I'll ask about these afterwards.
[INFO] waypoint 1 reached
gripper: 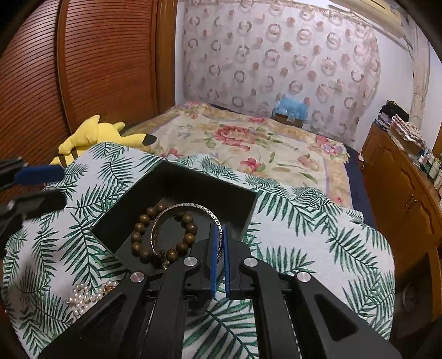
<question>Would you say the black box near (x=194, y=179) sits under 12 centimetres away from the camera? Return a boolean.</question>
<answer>False</answer>
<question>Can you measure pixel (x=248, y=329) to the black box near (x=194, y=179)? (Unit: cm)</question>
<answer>Approx. 17.6 centimetres</answer>
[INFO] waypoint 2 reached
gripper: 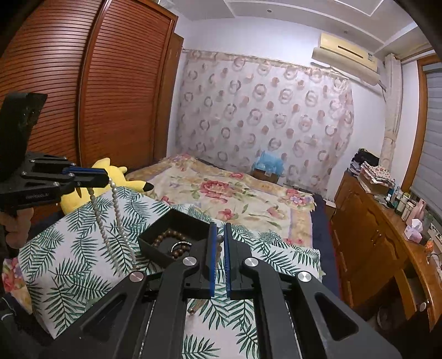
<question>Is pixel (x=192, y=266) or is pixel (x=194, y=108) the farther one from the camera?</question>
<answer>Pixel (x=194, y=108)</answer>
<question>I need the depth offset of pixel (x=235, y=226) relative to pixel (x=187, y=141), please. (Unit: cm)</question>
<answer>Approx. -147.1 centimetres</answer>
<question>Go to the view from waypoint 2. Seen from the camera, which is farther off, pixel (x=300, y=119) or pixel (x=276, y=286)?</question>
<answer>Pixel (x=300, y=119)</answer>
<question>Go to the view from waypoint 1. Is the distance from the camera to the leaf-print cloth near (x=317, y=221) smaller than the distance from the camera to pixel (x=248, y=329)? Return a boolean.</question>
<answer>False</answer>
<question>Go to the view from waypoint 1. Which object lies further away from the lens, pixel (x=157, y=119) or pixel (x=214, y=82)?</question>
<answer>Pixel (x=214, y=82)</answer>
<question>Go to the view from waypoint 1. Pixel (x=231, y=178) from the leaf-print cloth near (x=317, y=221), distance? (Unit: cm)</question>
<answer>Approx. 47.0 centimetres</answer>
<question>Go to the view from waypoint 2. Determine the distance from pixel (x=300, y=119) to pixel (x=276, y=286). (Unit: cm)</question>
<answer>Approx. 210.9 centimetres</answer>
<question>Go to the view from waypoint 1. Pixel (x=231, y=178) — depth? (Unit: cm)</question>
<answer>Approx. 67.0 centimetres</answer>
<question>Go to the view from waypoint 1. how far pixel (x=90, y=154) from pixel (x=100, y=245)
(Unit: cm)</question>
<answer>Approx. 25.8 centimetres</answer>
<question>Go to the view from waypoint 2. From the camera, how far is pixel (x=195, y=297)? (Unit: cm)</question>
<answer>Approx. 6.7 centimetres</answer>
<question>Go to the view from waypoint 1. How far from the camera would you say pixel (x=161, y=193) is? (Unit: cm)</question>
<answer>Approx. 21.9 centimetres</answer>
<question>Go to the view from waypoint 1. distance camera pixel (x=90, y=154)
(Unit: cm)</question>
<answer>Approx. 31.4 centimetres</answer>
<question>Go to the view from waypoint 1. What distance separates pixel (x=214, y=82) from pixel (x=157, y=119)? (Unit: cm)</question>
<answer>Approx. 113.6 centimetres</answer>
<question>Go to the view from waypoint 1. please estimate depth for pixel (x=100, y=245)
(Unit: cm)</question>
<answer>Approx. 17.2 centimetres</answer>
